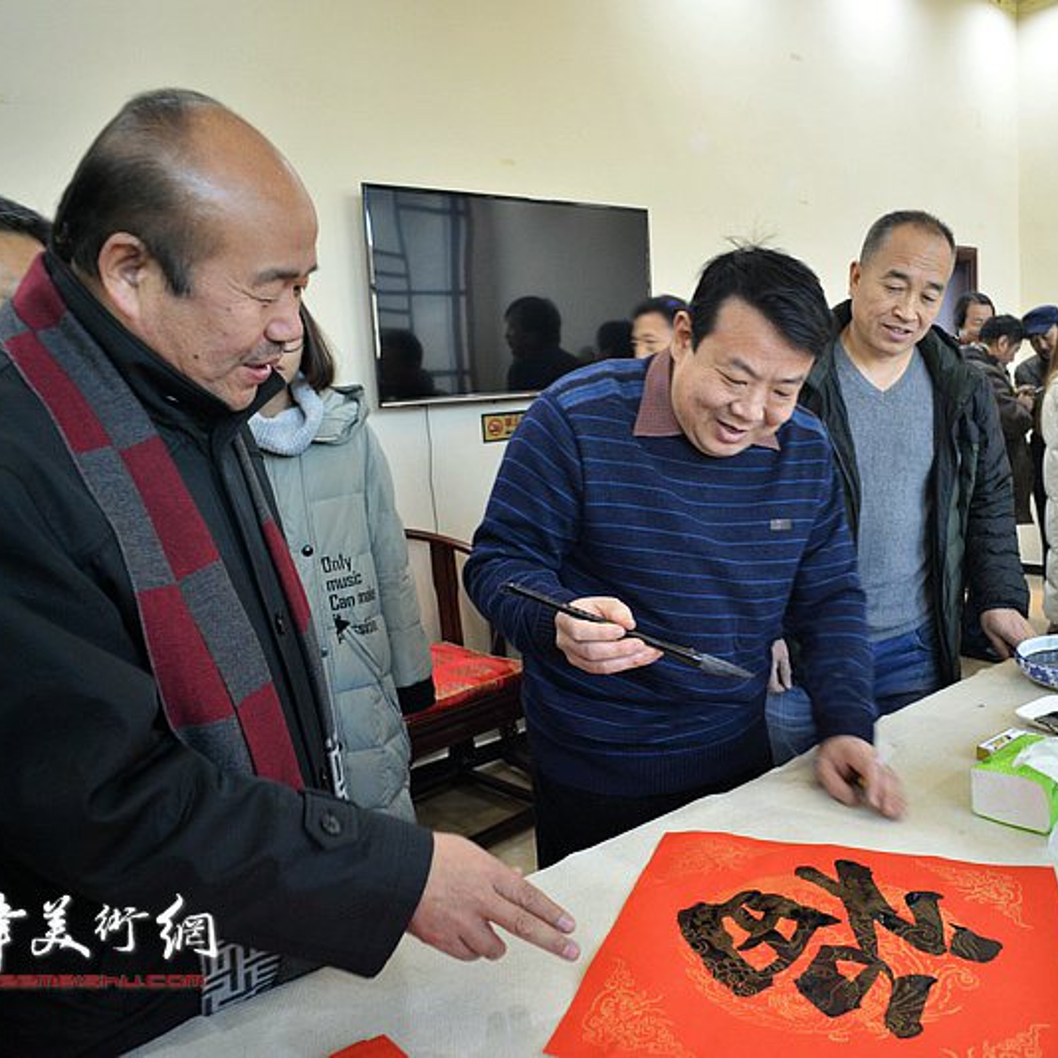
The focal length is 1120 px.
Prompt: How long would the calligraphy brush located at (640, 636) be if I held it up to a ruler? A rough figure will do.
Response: 28 cm

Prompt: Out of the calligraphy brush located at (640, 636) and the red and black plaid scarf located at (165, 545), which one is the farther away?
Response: the calligraphy brush

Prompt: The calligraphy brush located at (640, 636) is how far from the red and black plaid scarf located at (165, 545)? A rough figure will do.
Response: 50 cm

